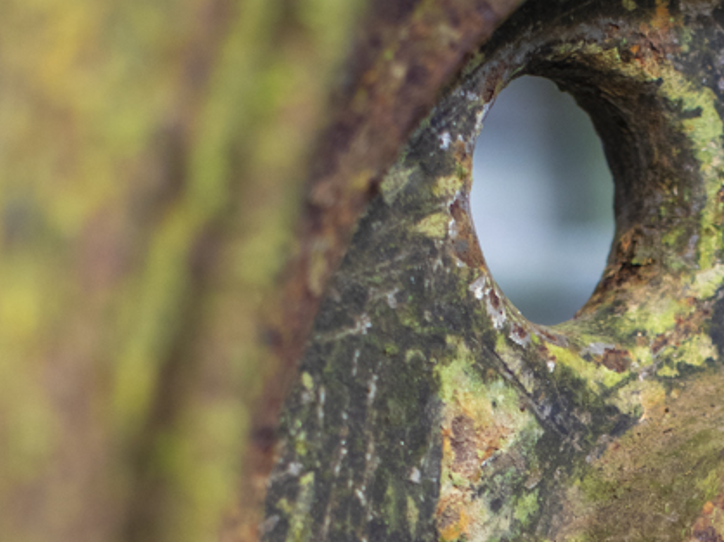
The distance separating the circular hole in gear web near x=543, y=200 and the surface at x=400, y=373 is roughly 673 mm.
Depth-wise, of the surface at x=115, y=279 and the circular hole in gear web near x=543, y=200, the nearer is the surface at x=115, y=279.
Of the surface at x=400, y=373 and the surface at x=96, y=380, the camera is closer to the surface at x=96, y=380.
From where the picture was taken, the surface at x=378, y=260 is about 333 mm away.
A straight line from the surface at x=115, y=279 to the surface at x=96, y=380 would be 7 mm long.
